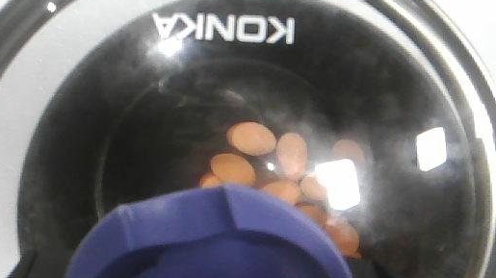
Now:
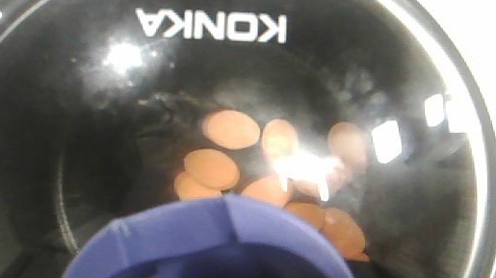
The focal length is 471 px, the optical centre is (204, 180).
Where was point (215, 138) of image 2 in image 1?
[234, 143]
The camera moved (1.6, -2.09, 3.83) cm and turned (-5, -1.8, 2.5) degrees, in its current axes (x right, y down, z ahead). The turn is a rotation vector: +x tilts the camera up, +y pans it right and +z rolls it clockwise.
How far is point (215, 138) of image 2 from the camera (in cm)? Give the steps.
In image 1: (234, 143)
Lens distortion: small
Without the rotation = (234, 143) rotated by (5, 1.8, -2.5) degrees = (247, 99)
Disparity in y = 99 - 138 = -39 px
Pixels from centre = 99 - 180 = -81 px
Depth = (focal length × move down - pixels from centre × move ahead) / disparity = (471 × (-2.09) - (-81) × 3.83) / (-39) = (-984.39 - (-310.23)) / (-39) = -674.16 / (-39) = 17.3 cm
